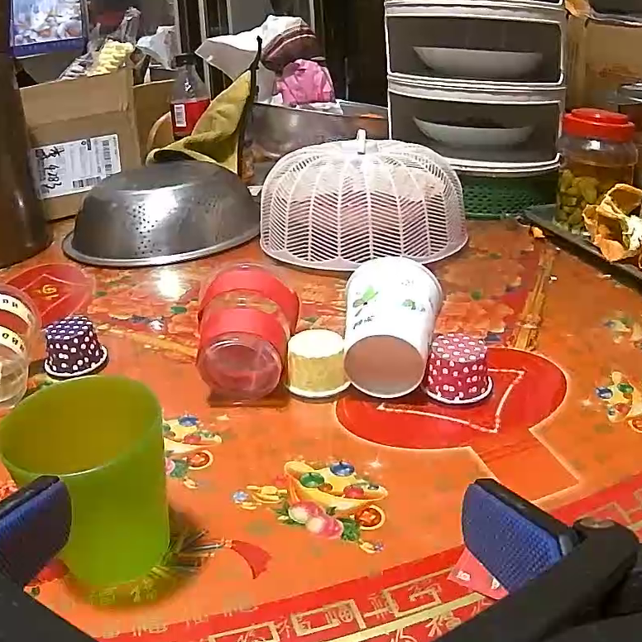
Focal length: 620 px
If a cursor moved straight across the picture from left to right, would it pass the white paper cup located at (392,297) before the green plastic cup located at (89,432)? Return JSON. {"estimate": "no"}
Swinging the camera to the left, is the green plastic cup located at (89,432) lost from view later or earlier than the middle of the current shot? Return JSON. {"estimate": "later"}
